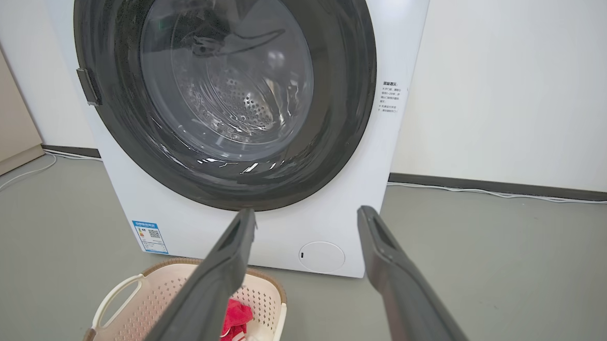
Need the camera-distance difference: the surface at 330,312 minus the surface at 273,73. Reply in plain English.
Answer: 3.9 inches farther.
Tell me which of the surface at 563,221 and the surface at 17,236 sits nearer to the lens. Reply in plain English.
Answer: The closer one is the surface at 17,236.
